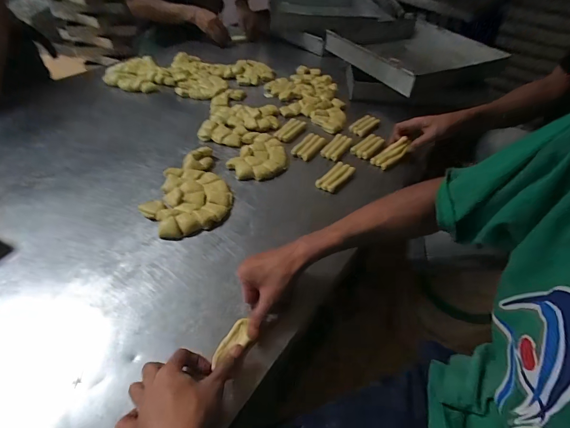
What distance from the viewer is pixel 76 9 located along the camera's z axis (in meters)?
1.80

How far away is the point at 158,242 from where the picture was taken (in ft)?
1.74

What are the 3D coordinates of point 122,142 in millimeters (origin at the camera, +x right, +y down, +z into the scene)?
(-369, -163, 716)

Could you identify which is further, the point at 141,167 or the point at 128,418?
the point at 141,167

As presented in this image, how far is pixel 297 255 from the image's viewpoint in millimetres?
426

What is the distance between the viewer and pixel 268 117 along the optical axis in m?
0.80

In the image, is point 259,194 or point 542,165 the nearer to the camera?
point 542,165

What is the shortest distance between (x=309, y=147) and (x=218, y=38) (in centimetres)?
78.2

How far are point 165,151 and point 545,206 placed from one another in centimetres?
67.9

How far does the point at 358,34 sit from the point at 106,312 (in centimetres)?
121.5

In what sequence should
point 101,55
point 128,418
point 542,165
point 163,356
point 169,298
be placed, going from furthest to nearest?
point 101,55 → point 169,298 → point 163,356 → point 128,418 → point 542,165

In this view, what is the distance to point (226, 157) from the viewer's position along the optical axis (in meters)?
0.70

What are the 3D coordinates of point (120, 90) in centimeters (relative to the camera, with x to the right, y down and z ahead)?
(-46.1, -34.6, 88.6)

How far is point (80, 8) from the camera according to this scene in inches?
70.84

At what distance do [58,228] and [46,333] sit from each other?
0.643 feet

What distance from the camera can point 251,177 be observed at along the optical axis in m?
0.66

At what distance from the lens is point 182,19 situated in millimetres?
1167

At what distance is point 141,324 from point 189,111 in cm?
59.2

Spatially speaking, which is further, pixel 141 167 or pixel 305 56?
pixel 305 56

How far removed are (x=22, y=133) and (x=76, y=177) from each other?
0.22m

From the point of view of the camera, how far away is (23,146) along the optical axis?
67.9cm

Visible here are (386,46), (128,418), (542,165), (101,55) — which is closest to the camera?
(542,165)

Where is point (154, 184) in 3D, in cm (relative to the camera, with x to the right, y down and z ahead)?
(-26.5, -6.0, 63.8)
